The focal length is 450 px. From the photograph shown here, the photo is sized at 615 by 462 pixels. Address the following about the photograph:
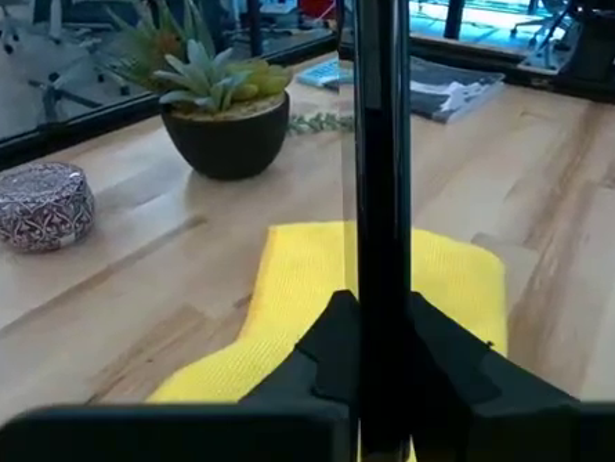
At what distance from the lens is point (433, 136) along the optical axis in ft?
1.531

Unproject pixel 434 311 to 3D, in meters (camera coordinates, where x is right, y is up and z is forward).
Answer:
(0.026, -0.017, 0.090)

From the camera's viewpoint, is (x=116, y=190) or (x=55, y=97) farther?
(x=55, y=97)

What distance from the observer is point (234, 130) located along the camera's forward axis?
35.5 cm

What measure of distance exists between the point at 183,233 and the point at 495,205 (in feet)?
0.809

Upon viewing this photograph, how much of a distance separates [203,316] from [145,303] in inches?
1.56

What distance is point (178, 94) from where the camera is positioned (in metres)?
0.340

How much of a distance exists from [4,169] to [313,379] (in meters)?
0.442

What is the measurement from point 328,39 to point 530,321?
59.4 centimetres

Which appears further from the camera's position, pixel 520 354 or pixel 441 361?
pixel 520 354

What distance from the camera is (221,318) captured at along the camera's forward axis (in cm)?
26.1

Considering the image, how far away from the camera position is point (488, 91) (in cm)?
56.1

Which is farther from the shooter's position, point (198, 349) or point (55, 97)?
point (55, 97)

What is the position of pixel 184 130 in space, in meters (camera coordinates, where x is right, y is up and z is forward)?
(-0.095, 0.078, 0.359)

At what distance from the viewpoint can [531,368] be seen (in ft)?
0.718

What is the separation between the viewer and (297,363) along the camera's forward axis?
7.1 cm

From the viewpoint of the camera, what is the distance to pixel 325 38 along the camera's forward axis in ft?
2.339

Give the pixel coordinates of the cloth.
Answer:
(311, 280)
